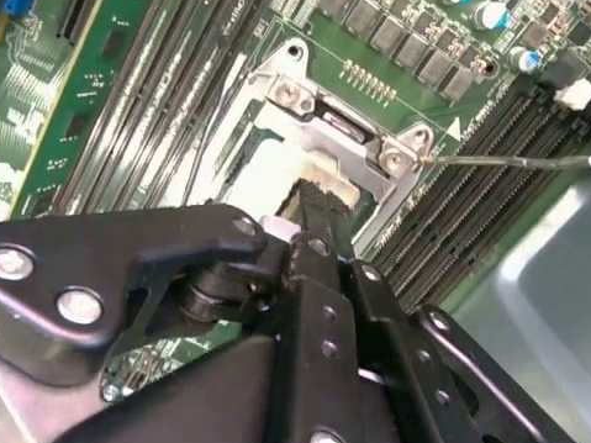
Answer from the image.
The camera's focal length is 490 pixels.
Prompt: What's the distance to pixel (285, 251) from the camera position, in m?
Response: approx. 0.123 m

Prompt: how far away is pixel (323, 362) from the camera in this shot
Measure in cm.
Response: approx. 7.8 cm

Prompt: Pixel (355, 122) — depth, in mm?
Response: approx. 182 mm

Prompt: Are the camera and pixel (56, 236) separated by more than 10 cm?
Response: nope

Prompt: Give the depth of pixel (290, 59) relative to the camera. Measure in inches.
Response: approx. 6.8 in

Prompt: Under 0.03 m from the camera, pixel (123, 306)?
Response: nope

